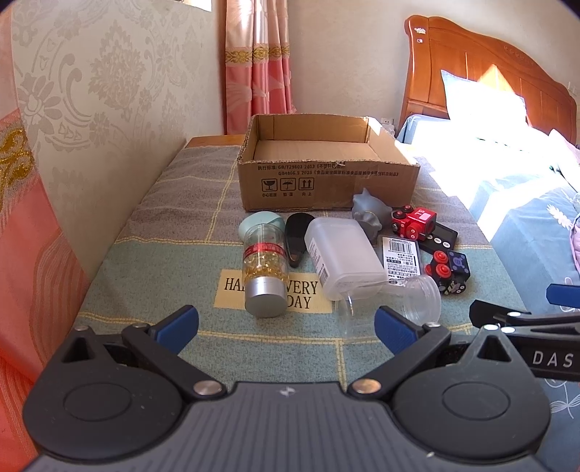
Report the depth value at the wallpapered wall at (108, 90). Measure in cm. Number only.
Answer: 27.0
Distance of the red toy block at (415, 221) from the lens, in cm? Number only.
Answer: 32.4
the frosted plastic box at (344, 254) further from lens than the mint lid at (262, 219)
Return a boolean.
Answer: False
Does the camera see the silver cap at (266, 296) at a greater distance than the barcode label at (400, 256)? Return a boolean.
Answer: False
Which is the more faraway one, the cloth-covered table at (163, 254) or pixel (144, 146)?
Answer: pixel (144, 146)
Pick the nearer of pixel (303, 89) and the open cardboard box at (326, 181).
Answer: open cardboard box at (326, 181)
